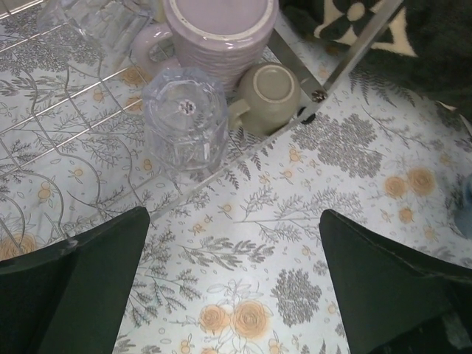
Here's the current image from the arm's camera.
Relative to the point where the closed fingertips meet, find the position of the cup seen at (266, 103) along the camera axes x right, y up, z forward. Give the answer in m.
[0.031, 0.091, 0.118]

